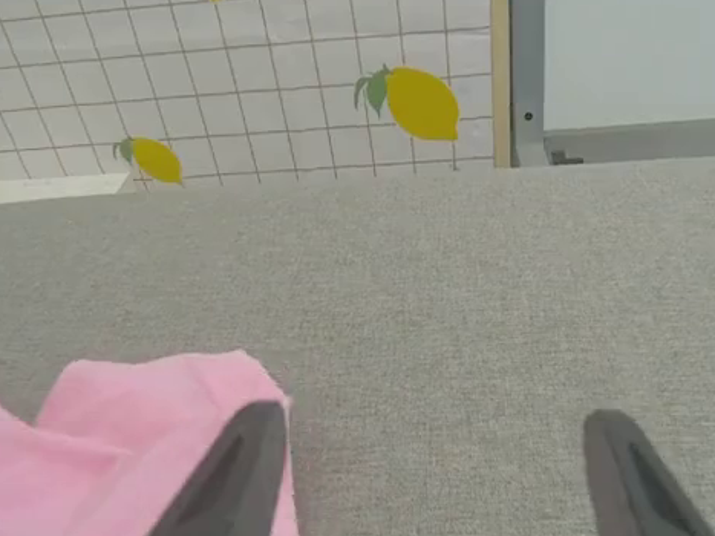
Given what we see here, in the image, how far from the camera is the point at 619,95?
103.8cm

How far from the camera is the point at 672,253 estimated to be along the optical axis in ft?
1.034

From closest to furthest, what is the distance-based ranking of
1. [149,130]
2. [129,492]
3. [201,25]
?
1. [129,492]
2. [201,25]
3. [149,130]

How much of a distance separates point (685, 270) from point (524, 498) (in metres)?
0.138

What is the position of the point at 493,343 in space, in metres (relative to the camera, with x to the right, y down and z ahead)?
(0.051, 0.028, 0.275)

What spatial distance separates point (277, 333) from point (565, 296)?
4.50 inches

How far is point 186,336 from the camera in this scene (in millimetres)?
305

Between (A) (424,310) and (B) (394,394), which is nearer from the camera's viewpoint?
(B) (394,394)

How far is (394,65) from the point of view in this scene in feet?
2.864

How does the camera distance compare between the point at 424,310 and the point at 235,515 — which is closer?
the point at 235,515

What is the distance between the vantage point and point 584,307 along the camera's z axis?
0.945ft

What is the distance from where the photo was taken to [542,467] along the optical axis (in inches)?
8.76

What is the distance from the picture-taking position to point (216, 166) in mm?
962

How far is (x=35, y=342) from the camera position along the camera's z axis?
31.5 cm

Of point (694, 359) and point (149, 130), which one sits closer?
point (694, 359)

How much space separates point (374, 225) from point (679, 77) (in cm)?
80.7

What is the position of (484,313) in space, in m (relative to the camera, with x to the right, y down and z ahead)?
(0.050, 0.018, 0.292)

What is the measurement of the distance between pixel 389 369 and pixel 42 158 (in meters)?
0.843

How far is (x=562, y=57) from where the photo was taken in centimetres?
101.9

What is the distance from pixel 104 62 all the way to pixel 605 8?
612 millimetres

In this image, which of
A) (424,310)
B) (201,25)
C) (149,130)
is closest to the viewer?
(424,310)

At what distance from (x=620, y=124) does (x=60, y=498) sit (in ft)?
3.264

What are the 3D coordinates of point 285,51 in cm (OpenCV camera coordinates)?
(-7.7, -23.7, 87.8)
